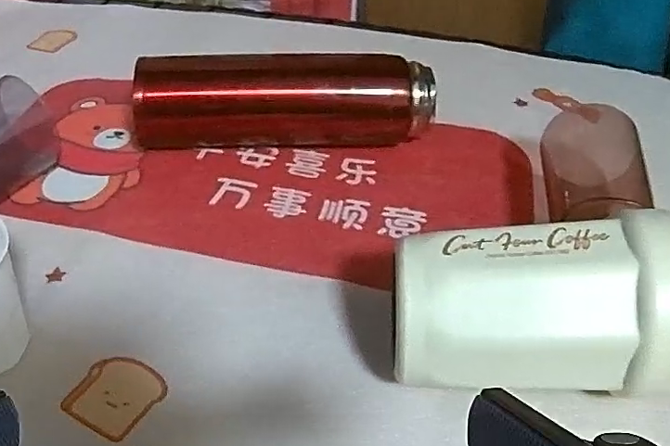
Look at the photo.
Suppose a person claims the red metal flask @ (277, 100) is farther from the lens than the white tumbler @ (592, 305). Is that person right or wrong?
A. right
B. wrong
A
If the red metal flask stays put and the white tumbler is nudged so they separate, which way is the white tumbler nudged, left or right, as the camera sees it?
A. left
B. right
B
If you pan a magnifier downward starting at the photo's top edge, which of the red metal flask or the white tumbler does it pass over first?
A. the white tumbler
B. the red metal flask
B
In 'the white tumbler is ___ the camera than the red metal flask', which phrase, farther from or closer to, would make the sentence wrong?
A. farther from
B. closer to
A
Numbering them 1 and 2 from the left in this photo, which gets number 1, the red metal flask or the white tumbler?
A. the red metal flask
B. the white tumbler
A
